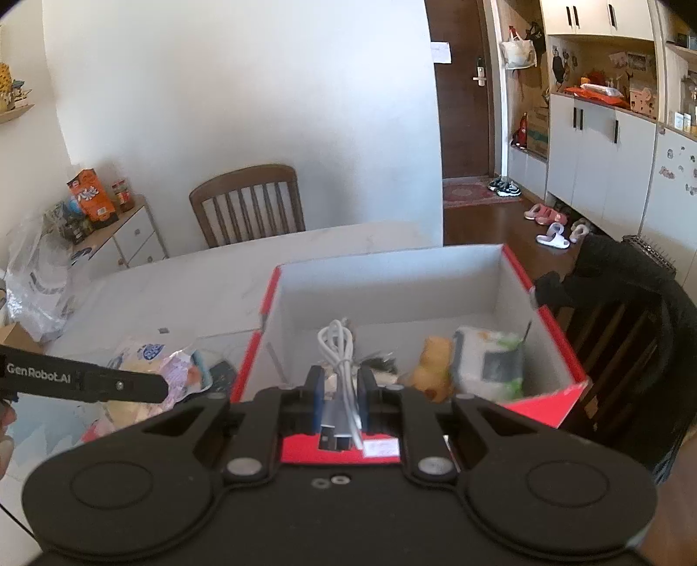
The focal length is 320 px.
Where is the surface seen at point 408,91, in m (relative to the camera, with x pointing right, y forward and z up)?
(0.257, 1.059, 0.800)

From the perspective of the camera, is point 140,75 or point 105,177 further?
point 105,177

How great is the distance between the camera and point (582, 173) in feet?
5.352

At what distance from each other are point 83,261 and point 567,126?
2.691m

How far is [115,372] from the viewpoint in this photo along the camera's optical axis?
0.457ft

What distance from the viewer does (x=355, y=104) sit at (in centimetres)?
108.9

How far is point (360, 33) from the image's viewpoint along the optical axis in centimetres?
90.2

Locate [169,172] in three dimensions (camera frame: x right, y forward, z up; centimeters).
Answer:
(-74.1, 116.9, 53.3)

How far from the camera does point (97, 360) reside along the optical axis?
461 millimetres

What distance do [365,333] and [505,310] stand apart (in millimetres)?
187

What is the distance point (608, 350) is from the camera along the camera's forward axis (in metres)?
0.505

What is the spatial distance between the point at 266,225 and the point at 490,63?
101.93 inches

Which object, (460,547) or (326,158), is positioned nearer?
(460,547)

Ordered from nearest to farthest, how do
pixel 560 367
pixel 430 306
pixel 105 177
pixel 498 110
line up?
pixel 560 367 → pixel 430 306 → pixel 105 177 → pixel 498 110

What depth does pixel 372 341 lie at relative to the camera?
1.368 feet

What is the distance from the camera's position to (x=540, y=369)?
26.2 cm

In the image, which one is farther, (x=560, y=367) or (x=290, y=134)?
(x=290, y=134)

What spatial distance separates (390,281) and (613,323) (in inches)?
19.66

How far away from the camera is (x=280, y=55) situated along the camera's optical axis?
939mm

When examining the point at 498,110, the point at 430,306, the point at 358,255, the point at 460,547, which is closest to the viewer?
the point at 460,547

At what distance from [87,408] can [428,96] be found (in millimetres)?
1407

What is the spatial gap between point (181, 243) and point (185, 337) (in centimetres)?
108.1

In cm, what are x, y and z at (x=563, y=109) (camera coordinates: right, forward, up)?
(153.9, 158.4, 130.9)
